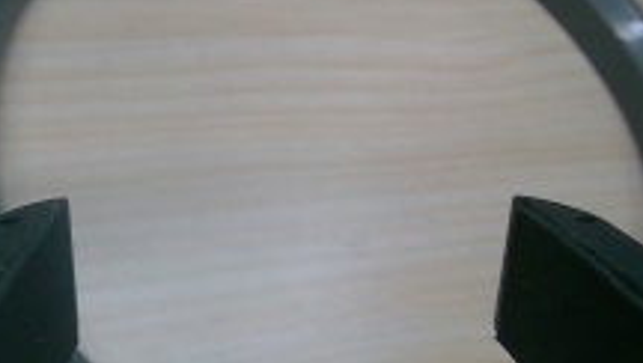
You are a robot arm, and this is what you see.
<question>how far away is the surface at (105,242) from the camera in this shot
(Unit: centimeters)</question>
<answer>approximately 17.2 centimeters</answer>
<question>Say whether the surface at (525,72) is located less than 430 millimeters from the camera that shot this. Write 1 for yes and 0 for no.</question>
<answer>1</answer>
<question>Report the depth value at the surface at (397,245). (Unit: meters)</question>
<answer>approximately 0.205 meters</answer>
